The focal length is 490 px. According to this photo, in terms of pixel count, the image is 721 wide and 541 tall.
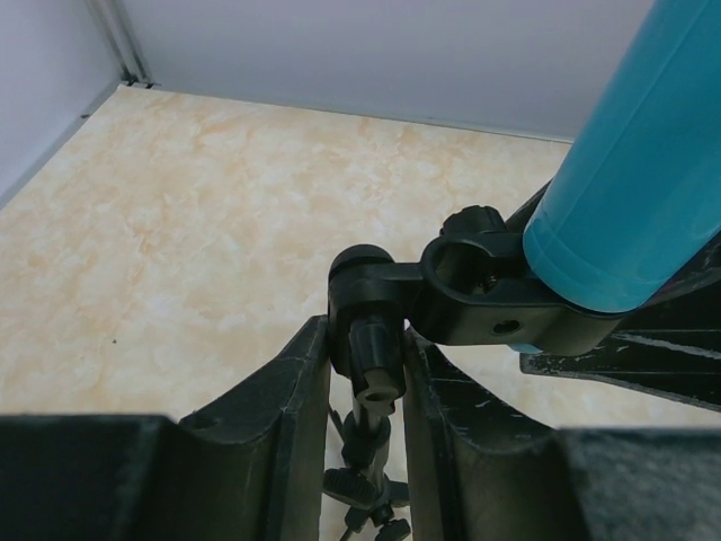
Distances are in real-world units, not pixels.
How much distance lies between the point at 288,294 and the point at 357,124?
24.3cm

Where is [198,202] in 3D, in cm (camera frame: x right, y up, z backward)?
(-16.5, 7.0, -49.8)

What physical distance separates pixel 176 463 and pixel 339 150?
1.711 ft

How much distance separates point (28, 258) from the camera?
461 mm

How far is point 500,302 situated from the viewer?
0.357 ft

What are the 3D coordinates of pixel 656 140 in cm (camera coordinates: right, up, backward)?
(5.1, 2.3, -8.3)

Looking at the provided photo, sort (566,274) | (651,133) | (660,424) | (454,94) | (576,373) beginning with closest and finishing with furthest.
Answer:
(651,133) < (566,274) < (576,373) < (660,424) < (454,94)

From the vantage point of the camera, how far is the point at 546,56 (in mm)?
535

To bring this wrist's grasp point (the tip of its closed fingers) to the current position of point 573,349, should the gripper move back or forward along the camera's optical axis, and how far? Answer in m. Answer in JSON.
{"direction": "back", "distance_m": 0.028}

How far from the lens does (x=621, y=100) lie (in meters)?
0.086

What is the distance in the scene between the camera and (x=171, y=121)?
582 millimetres

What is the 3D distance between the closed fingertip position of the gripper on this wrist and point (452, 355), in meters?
0.250

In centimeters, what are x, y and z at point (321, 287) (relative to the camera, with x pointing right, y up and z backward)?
(-3.4, -1.5, -42.8)

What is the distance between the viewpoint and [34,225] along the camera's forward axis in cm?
48.7

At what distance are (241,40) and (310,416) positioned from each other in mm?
632

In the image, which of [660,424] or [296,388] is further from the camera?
[660,424]

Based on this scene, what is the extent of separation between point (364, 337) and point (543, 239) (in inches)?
1.78

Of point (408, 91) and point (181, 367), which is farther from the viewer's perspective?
point (408, 91)

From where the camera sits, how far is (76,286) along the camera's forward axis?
0.439 metres

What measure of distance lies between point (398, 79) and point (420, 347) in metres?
0.550

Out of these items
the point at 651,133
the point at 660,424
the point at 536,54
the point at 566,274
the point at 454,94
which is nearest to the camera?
the point at 651,133

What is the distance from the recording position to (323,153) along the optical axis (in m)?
0.535

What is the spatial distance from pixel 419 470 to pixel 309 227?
38.9 centimetres

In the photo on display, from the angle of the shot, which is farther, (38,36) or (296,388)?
(38,36)

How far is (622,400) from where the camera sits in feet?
1.169

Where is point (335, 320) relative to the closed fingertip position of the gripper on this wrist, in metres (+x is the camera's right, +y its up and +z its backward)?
(-0.007, 0.008, 0.037)

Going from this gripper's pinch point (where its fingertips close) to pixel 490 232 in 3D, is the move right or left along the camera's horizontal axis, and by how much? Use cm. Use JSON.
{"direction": "right", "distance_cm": 3.2}
